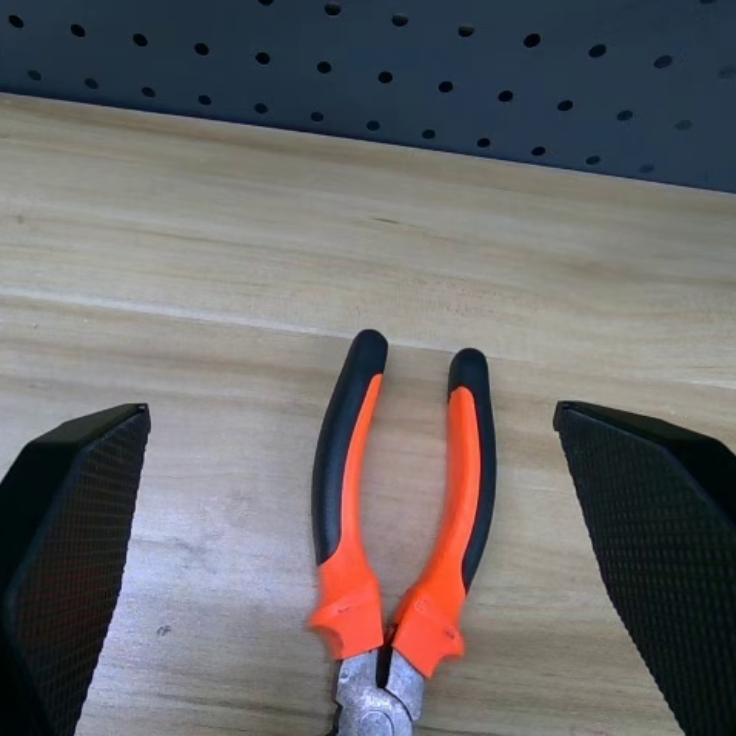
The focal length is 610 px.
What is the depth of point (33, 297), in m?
0.226
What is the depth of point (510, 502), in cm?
20.3
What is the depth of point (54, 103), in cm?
27.1
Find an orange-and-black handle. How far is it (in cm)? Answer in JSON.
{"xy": [348, 616], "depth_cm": 16.7}
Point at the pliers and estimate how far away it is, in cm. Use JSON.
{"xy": [382, 675], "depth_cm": 16.2}
